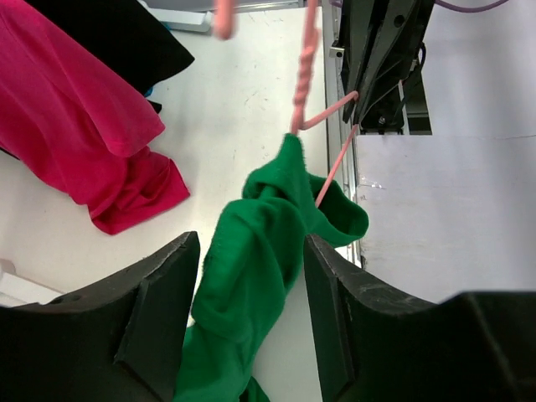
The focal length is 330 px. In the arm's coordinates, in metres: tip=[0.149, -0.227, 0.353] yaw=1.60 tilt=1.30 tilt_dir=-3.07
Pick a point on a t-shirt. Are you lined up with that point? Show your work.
T-shirt: at (251, 285)
Spot straight below the gripper: (249, 241)
Offset right in the picture ≈ 0.000 m
Offset up in the picture ≈ -0.017 m
Picture right, in the arm's axes = (cos(yaw), sin(yaw)) = (cos(1.60), sin(1.60)) = (-0.029, 1.000)
Picture up, in the arm's axes = (-sin(yaw), cos(yaw)) = (-1.000, -0.029)
Move = offset right * picture right + offset up * picture up = 0.000 * (-0.029, 1.000) + (-0.017) * (-1.000, -0.029) = (0.017, 0.000) m
Goal = tip + move = (0.149, -0.227) + (0.017, 0.000) = (0.166, -0.227) m
Distance to move = sqrt(0.017^2 + 0.000^2) = 0.017 m
Lined up (within 0.02 m)? 0.017 < 0.02, so yes
